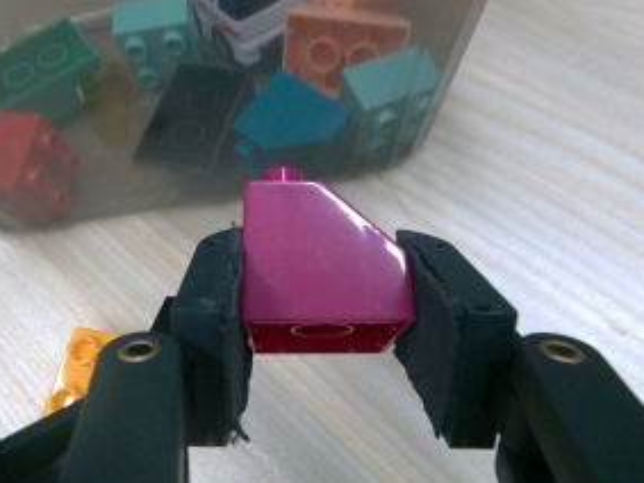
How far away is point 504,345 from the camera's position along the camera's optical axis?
7.6 cm

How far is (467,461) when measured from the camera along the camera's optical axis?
15.5cm

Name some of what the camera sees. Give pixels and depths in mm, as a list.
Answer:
- small white toy vehicle (237, 3): 109 mm
- orange brick (78, 363): 149 mm
- magenta sloped brick (319, 269): 88 mm

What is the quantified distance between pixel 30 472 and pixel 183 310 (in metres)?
0.03

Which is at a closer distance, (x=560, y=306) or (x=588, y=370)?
(x=588, y=370)

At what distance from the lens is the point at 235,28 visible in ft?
0.38

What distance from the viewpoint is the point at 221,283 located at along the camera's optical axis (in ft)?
0.26

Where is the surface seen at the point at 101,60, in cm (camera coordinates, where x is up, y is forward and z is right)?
(4.4, 11.6, -5.4)

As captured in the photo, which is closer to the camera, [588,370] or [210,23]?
[588,370]

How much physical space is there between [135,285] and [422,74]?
0.413ft

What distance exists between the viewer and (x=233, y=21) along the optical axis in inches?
4.48

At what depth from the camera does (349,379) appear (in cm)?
16.7

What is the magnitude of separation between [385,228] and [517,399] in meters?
0.12

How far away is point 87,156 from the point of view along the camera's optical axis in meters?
0.15

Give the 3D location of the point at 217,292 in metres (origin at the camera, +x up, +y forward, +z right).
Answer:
(-0.008, 0.076, -0.016)

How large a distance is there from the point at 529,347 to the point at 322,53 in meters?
0.09

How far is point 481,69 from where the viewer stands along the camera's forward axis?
0.740ft

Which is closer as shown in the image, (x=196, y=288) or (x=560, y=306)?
(x=196, y=288)
